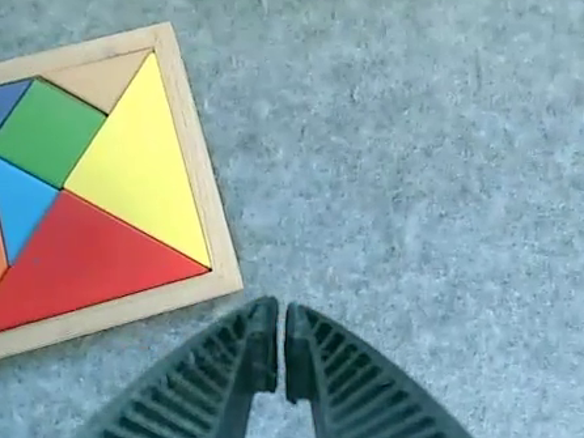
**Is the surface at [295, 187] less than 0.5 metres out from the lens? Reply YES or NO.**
YES

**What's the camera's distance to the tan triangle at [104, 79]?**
253 millimetres

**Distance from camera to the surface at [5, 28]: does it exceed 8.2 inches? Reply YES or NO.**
YES

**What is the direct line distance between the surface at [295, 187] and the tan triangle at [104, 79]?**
93 millimetres

